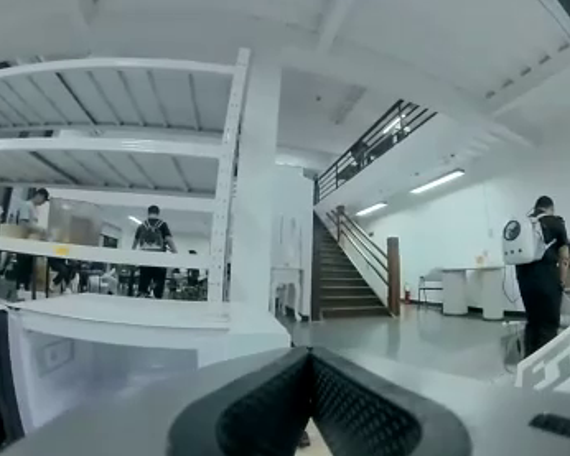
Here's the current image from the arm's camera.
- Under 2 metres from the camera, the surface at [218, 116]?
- yes
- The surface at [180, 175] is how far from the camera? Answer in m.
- 1.21 metres
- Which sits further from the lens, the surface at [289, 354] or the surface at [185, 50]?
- the surface at [185, 50]
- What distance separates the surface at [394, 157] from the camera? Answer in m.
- 3.82 metres
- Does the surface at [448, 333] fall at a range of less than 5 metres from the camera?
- yes
